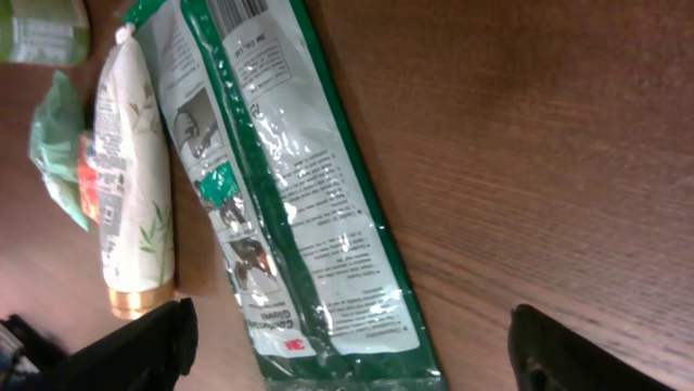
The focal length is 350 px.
Prompt: If the hand keeps moving straight where it points, how far until the fingertips are level with the green-lidded jar?
Response: 211 millimetres

Prompt: Does the teal packet seen at 254,114 appear on the left or right relative to the tool tip?
Response: left

Prompt: My camera shows the teal packet seen at 254,114; should I move up or down in this frame to point straight at it?
Response: up

Prompt: If the end effector travels 200 millimetres straight along where it's pointed, does it stop short of the teal packet seen at 254,114?
Response: no

Prompt: If the end effector should aim straight at the green-lidded jar, what in-plane move is needed?
Response: left by 222 millimetres, then up by 77 millimetres

